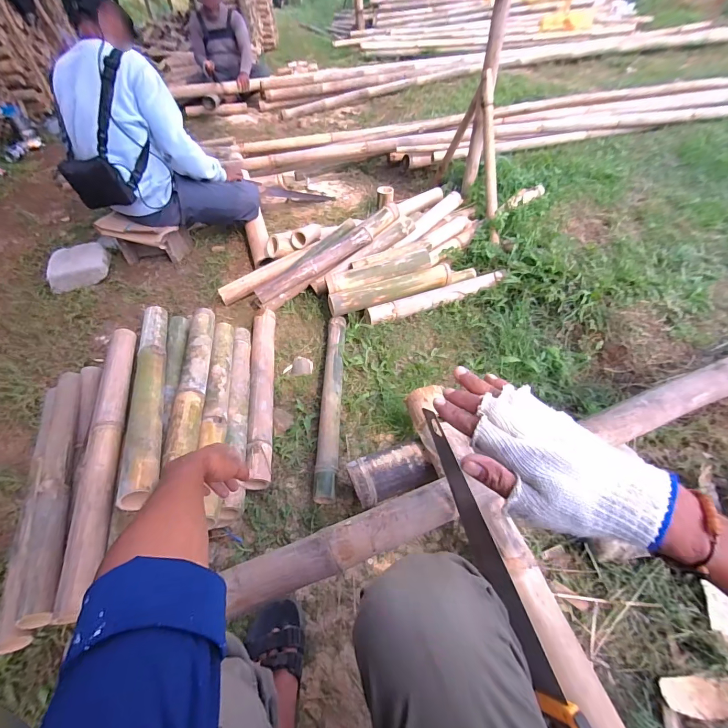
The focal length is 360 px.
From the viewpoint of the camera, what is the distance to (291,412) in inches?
40.32

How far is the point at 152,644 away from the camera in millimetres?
241

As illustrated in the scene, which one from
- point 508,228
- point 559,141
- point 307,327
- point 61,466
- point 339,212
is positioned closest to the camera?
point 61,466

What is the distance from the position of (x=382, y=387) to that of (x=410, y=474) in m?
0.311

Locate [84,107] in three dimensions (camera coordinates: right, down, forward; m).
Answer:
(-0.943, -0.867, 1.228)

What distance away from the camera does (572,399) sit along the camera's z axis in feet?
3.170

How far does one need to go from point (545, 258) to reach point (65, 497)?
150.8 centimetres

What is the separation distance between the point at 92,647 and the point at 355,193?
2163 mm

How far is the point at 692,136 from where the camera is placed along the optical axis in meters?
2.002

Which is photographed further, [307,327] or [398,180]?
[398,180]

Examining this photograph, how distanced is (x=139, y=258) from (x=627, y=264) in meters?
1.947

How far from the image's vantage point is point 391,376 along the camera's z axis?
3.569ft

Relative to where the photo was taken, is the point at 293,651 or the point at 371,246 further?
the point at 371,246

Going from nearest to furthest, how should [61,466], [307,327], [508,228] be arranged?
[61,466] → [307,327] → [508,228]

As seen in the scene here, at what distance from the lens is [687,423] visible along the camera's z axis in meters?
0.847

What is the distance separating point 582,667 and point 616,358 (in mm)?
776

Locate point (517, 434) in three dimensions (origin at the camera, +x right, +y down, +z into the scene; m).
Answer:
(0.134, 0.062, 0.319)

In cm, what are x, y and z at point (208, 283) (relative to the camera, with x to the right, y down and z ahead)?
(-63.6, -32.9, 149.0)

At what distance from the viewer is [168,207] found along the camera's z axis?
1.468 metres

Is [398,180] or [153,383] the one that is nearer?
[153,383]

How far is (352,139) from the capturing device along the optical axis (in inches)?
84.28

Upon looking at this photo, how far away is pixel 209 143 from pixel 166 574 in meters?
2.746

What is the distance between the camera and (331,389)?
40.24 inches
